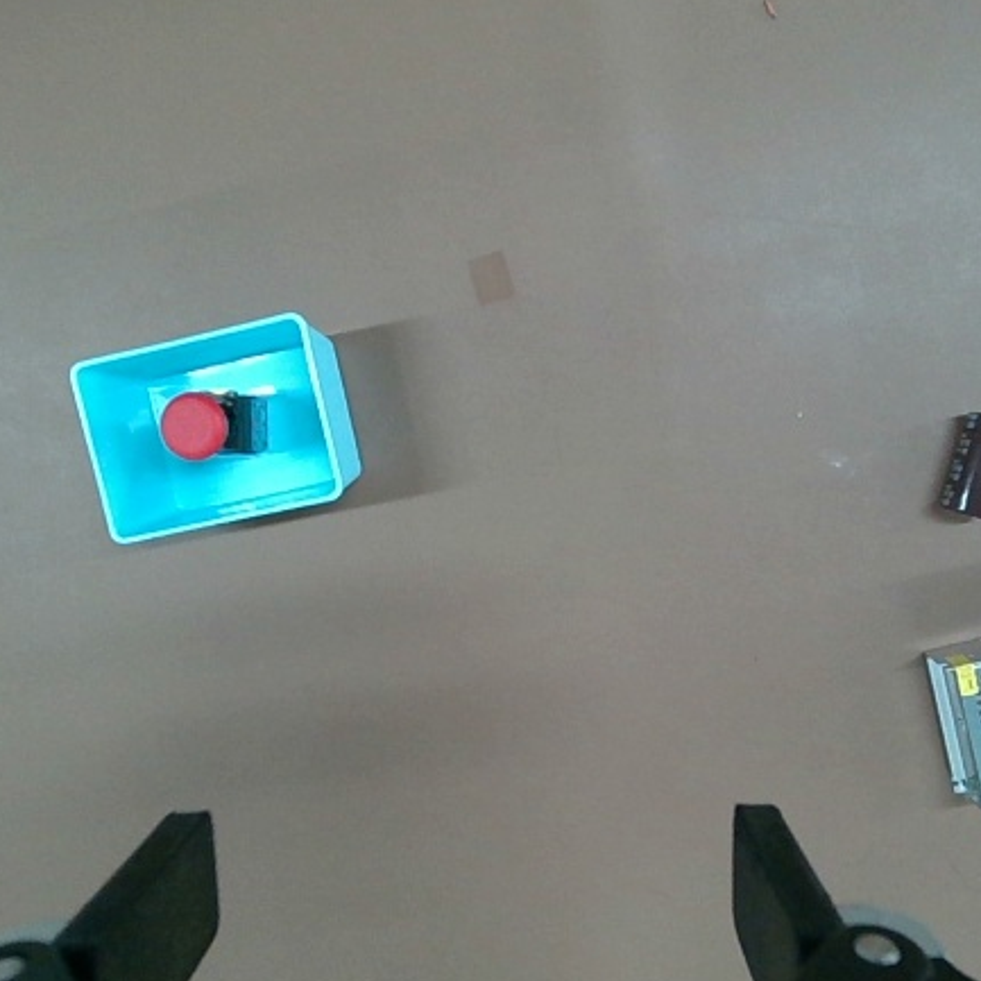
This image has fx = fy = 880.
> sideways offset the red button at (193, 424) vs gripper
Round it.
18 centimeters to the left
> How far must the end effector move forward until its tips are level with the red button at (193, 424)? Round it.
34 centimeters
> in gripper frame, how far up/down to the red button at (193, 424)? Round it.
7 centimeters up
